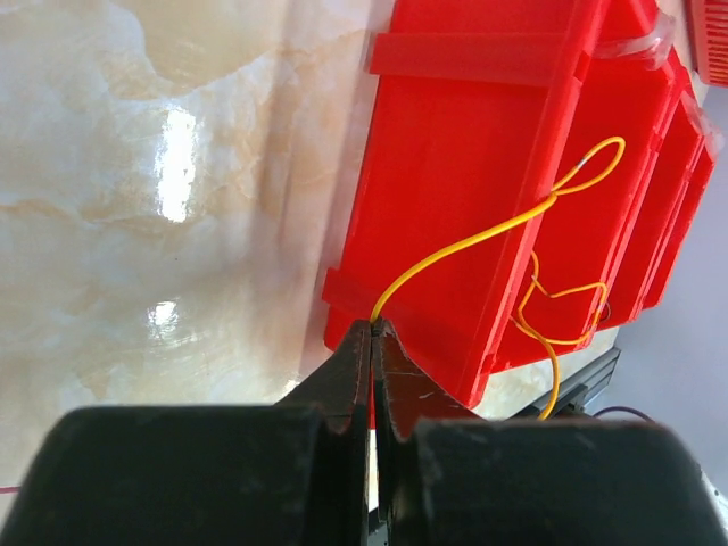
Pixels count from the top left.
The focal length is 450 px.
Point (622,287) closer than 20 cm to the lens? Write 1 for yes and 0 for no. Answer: 0
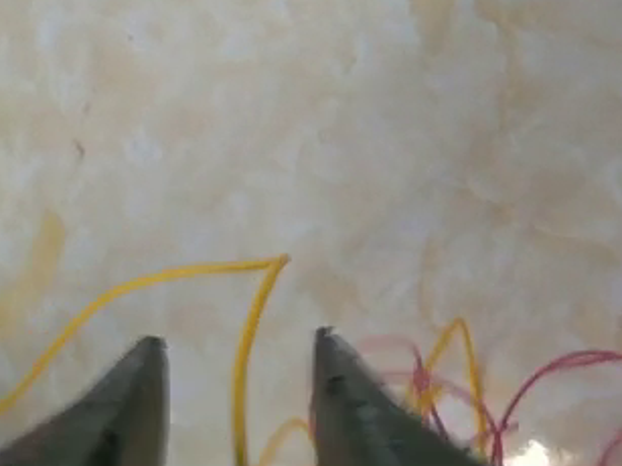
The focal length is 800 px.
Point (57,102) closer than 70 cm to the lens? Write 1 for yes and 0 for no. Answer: 1
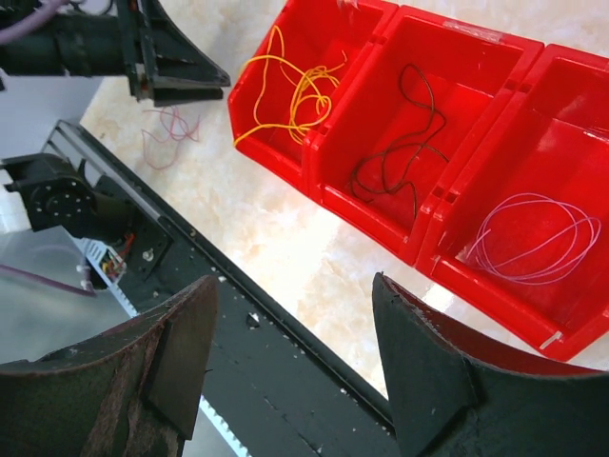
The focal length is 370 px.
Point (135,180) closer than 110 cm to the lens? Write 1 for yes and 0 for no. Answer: 1
